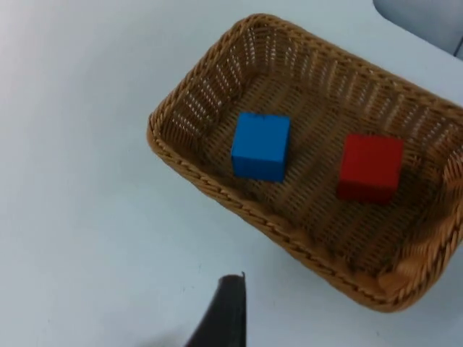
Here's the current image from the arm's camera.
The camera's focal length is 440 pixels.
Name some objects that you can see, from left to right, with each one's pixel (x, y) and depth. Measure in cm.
- blue cube: [259, 150]; 40.9 cm
- red cube: [370, 167]; 38.8 cm
- brown wicker basket: [384, 259]; 40.6 cm

